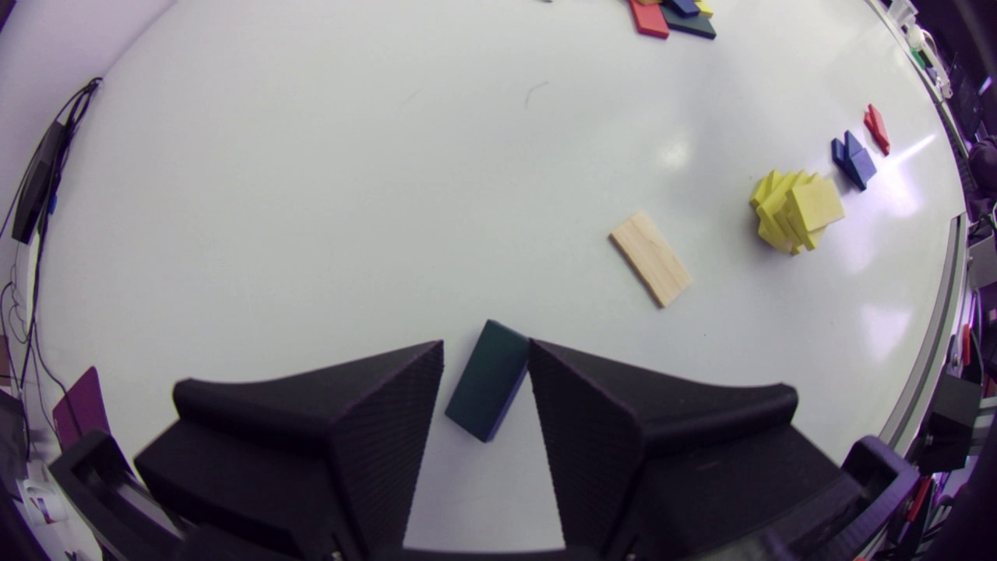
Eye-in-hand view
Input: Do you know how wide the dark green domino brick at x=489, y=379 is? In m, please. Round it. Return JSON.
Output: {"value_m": 0.02}
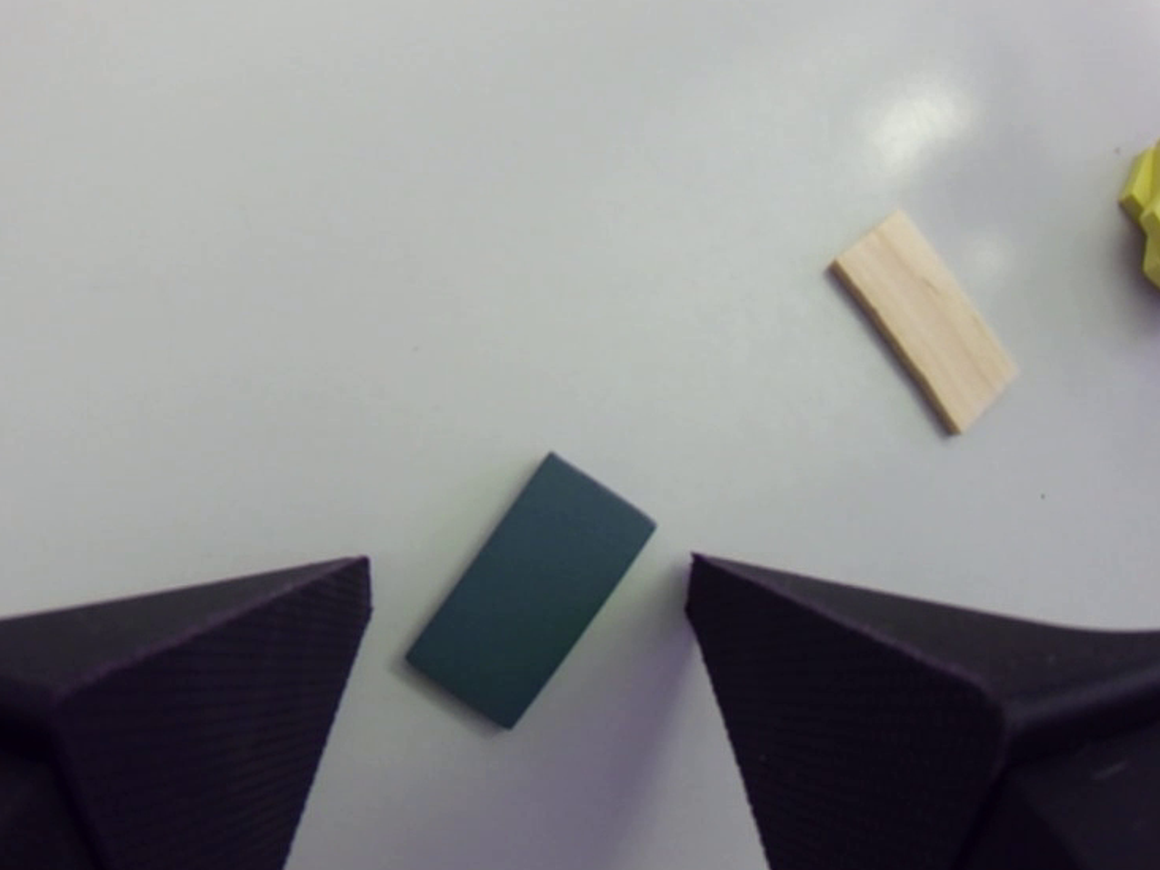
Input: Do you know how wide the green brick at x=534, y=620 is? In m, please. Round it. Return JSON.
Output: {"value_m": 0.02}
